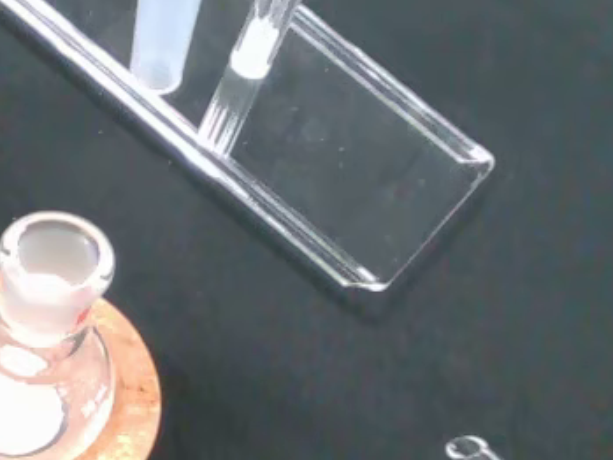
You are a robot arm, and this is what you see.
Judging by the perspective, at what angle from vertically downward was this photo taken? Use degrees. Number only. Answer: 41
